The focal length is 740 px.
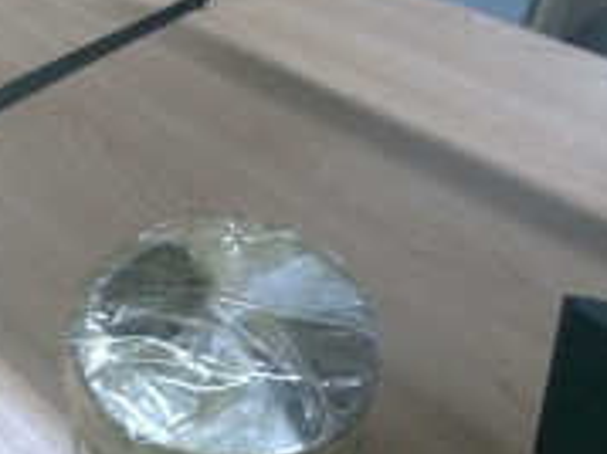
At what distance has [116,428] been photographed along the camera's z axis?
0.501 ft

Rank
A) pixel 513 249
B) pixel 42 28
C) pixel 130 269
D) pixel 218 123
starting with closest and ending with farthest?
pixel 130 269 → pixel 513 249 → pixel 218 123 → pixel 42 28

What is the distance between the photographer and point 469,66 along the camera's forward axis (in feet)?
1.787

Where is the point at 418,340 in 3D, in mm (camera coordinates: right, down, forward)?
(51, 52, 352)

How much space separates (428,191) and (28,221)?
0.221 metres

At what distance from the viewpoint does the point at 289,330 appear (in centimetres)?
17.2

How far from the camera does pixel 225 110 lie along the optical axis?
0.478 metres

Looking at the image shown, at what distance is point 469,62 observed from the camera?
550mm

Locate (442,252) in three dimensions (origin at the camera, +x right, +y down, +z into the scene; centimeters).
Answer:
(6.8, 1.4, 39.8)

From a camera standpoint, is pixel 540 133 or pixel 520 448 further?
pixel 540 133

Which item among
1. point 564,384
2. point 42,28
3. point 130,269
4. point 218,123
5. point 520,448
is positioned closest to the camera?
point 564,384

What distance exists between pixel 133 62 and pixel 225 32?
0.079m

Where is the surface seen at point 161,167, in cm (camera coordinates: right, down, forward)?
(-8.3, -3.5, 42.6)

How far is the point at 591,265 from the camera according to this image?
403 mm

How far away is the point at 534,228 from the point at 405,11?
248mm

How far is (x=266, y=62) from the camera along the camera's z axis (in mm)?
526

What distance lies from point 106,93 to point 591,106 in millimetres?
310

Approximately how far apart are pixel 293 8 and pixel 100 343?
46.9 centimetres

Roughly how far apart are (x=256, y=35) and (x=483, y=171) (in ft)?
0.661

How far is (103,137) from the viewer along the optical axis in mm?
443

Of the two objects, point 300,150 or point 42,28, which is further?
point 42,28

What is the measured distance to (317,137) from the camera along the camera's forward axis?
0.464 m

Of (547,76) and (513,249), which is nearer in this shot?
(513,249)
